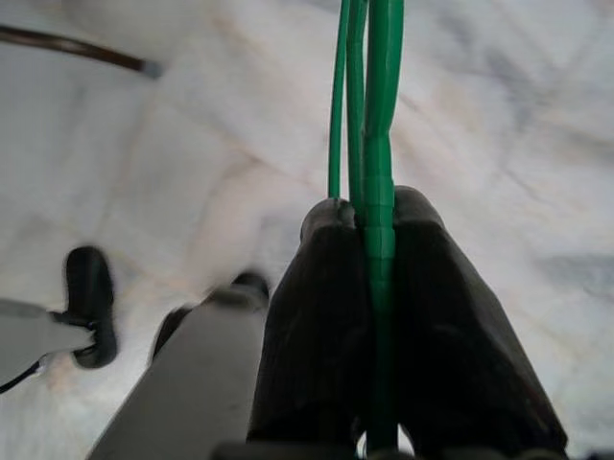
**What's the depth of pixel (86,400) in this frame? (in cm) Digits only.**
61.1

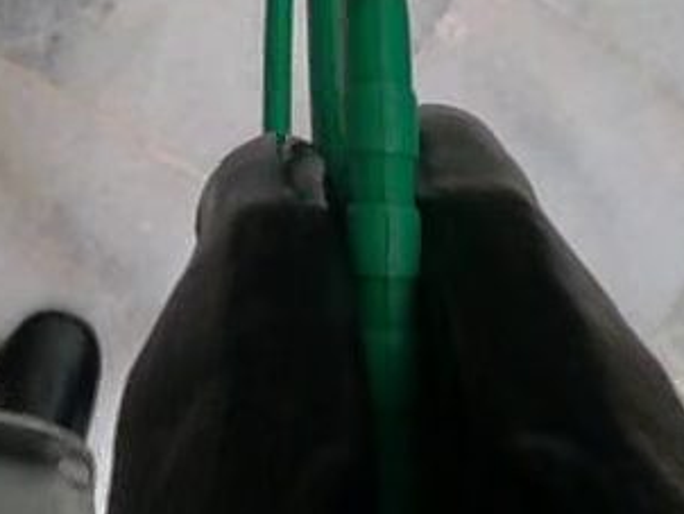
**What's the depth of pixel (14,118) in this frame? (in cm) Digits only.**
59.5

